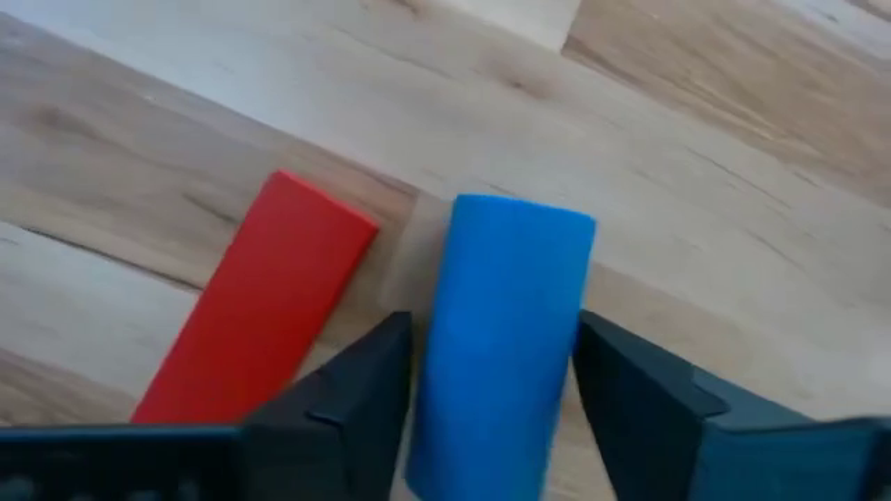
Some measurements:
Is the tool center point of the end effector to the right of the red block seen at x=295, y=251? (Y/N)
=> Y
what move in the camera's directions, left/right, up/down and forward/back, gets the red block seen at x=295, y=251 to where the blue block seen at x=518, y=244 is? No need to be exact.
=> right 45 millimetres, then up 1 millimetre, then back 9 millimetres
